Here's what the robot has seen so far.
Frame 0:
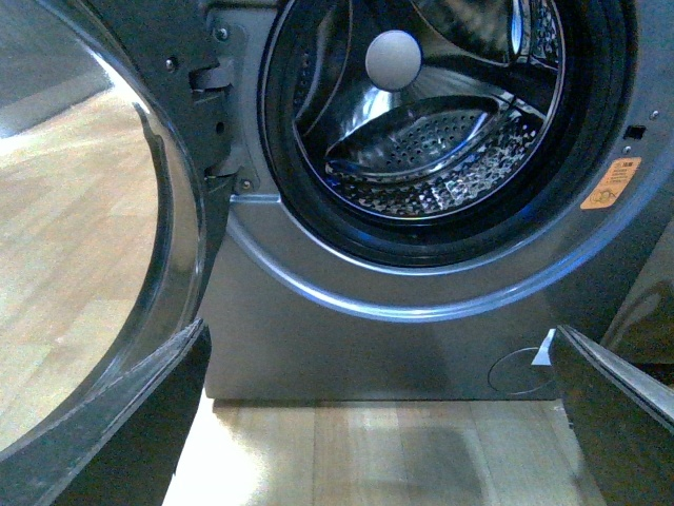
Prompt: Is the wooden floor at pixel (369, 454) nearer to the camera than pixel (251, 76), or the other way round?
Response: Pixel (251, 76) sits closer.

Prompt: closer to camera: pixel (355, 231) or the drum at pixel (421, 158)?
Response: Going with pixel (355, 231).

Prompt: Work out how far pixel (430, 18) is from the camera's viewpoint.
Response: Around 754 mm.

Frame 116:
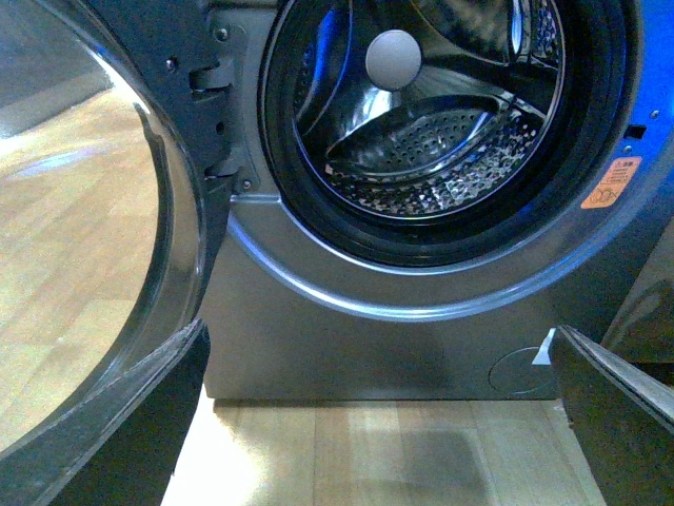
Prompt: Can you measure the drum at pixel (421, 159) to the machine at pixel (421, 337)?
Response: Straight line: 431 mm.

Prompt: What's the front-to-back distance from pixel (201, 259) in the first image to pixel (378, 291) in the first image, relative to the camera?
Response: About 223 mm further away.

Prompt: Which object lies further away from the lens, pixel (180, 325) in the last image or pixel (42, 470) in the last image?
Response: The more distant is pixel (180, 325) in the last image.

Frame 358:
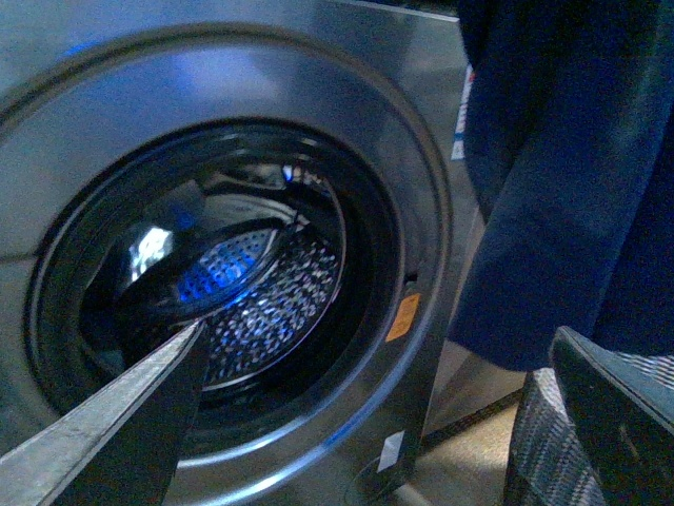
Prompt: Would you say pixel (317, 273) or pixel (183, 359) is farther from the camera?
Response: It's pixel (317, 273).

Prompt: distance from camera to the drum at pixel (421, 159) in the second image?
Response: Roughly 879 mm from the viewpoint.

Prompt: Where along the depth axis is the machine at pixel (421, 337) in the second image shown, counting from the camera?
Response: 595 mm, roughly.

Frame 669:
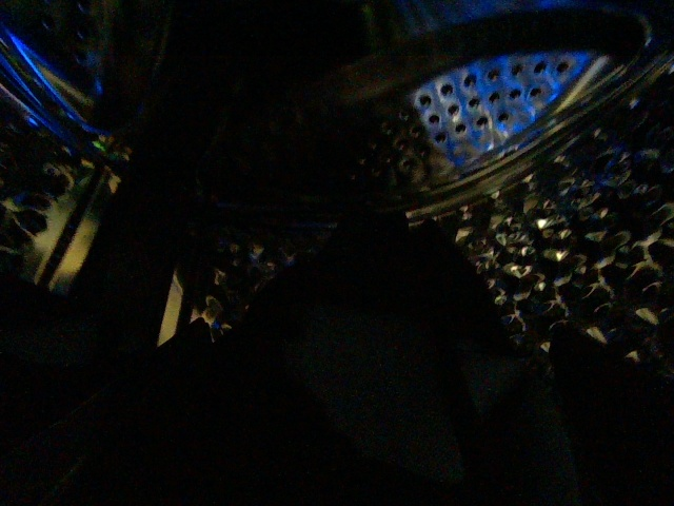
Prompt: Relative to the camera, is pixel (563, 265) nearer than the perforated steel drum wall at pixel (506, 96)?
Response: yes

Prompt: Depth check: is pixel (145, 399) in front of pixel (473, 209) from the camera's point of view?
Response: yes

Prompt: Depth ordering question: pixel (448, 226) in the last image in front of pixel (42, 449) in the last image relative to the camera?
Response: no

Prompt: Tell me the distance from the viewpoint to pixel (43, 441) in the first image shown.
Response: Its depth is about 64 mm.

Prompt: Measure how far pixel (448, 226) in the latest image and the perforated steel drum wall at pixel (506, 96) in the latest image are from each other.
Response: Around 126 mm.

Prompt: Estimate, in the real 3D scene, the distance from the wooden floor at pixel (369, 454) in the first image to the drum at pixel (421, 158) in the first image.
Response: Best guess: 581 mm.

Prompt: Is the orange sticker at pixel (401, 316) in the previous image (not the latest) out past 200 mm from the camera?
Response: yes

